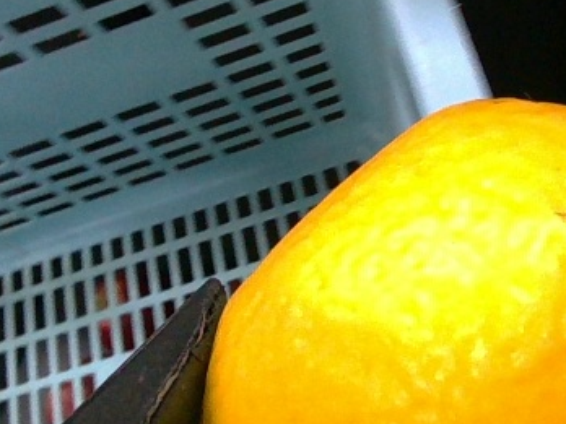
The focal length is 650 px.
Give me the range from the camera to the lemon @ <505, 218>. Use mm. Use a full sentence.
From where the picture was taken, the lemon @ <505, 218> is about 65 mm away.
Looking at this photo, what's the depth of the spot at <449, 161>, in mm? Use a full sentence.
The camera sees the spot at <449, 161> at a depth of 71 mm.
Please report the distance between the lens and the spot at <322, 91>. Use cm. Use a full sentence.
Along the camera's viewing axis, the spot at <322, 91> is 33 cm out.
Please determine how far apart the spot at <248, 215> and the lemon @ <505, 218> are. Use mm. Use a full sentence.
distance from the spot at <248, 215> to the lemon @ <505, 218> is roughly 321 mm
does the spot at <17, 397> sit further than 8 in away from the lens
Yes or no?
yes
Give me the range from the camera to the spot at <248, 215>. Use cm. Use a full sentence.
Looking through the camera, the spot at <248, 215> is about 38 cm away.
